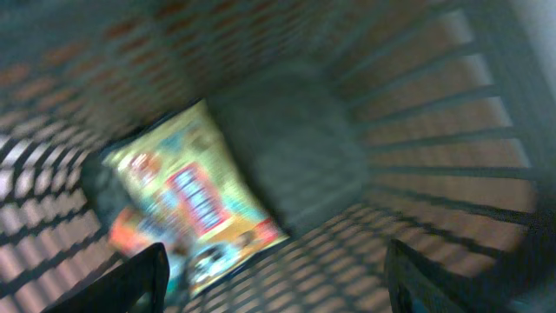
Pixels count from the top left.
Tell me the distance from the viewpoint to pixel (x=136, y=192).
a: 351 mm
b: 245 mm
a

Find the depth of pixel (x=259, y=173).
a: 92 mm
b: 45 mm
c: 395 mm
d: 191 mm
c

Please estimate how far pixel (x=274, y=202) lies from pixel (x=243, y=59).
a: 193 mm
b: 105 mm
a

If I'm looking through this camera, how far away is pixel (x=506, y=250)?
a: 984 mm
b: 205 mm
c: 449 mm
b

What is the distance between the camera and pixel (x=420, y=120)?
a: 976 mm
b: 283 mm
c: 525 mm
b

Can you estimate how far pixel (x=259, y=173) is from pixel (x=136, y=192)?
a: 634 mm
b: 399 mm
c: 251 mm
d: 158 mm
d

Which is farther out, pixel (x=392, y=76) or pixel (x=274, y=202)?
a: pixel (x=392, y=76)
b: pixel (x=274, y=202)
b

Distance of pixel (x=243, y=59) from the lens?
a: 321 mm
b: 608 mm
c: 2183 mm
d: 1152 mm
a

